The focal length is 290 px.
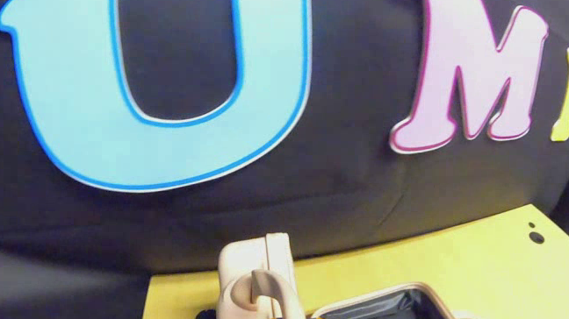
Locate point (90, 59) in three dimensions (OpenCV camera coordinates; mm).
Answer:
(-188, -118, 210)

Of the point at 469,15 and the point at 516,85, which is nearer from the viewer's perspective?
the point at 469,15

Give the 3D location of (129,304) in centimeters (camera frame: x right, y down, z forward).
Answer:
(-37.6, 36.6, 51.1)

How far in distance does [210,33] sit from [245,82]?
69 mm

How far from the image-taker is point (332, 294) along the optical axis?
509 mm

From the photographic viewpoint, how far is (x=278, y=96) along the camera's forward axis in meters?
0.295

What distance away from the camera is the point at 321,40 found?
266 millimetres

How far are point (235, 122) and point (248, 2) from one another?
14.6cm

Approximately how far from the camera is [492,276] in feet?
1.566

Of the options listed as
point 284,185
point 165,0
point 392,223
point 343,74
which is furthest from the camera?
point 392,223

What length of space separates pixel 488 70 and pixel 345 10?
0.240 m

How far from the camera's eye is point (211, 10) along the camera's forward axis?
0.221 m

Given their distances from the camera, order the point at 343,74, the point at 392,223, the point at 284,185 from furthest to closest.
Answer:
the point at 392,223 > the point at 284,185 > the point at 343,74

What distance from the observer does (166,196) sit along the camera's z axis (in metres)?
0.352

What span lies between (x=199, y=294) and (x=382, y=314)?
0.367 metres

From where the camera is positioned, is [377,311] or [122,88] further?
[377,311]

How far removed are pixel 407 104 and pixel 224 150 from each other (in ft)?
0.779

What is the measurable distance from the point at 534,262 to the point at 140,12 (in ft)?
3.107

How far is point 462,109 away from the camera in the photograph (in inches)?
13.96

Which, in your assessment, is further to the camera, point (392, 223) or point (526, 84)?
point (392, 223)

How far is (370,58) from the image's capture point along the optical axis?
290 millimetres

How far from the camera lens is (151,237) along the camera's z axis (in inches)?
15.80

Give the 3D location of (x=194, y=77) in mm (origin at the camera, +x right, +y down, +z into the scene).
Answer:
(-90, -95, 265)
